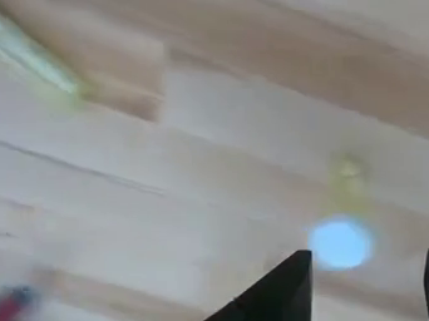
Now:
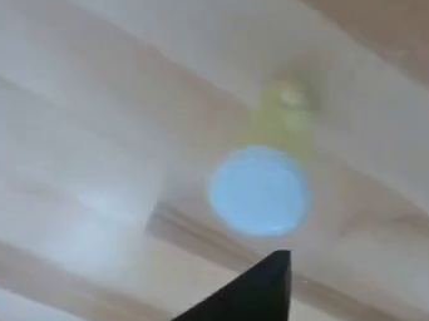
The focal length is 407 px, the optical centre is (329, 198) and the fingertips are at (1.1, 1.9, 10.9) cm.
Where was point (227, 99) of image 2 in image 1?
[307, 180]
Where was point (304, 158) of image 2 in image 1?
[367, 209]
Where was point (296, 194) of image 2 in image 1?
[365, 237]
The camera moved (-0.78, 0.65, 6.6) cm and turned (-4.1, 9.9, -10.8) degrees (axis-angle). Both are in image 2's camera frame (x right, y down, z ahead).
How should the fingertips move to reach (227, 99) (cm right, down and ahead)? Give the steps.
In image 1: (307, 180)
Lens distortion: small
Corrected for the turn = (307, 180) rotated by (4.1, -9.9, 10.8) degrees = (242, 139)
Shift in y = 139 − 99 = 40 px
Pixels from centre = 139 − 198 = -59 px
Depth = (focal length × move down − pixels from centre × move ahead) / shift = (407 × 0.65 − (-59) × 6.6) / 40 = (264.55 − (-389.4)) / 40 = 653.95 / 40 = 16.3 cm
Right of the camera = (x − centre x) × depth / focal length = (227 − 329) × 16.3 / 407 = -4.1 cm
Down from the camera = (y − centre y) × depth / focal length = (99 − 198) × 16.3 / 407 = -4.0 cm
From the fingertips = (right, down, depth) − fingertips = (-4.1, -4.0, 16.3) − (1.1, 1.9, 10.9) = (-5.2, -5.9, 5.4) cm
Is that point where the fingertips would close? no
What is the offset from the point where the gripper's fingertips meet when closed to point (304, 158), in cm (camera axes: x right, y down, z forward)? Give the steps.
In image 1: (367, 209)
Lens distortion: small
Corrected for the turn = (367, 209) rotated by (4.1, -9.9, 10.8) degrees = (297, 180)
Shift in y = 180 − 158 = 22 px
Pixels from centre = 180 − 198 = -18 px
Depth = (focal length × move down − pixels from centre × move ahead) / shift = (407 × 0.65 − (-18) × 6.6) / 22 = (264.55 − (-118.8)) / 22 = 383.35 / 22 = 17.4 cm
Right of the camera = (x − centre x) × depth / focal length = (304 − 329) × 17.4 / 407 = -1.1 cm
Down from the camera = (y − centre y) × depth / focal length = (158 − 198) × 17.4 / 407 = -1.7 cm
From the fingertips = (right, down, depth) − fingertips = (-1.1, -1.7, 17.4) − (1.1, 1.9, 10.9) = (-2.2, -3.6, 6.5) cm
Is that point where the fingertips would close? no
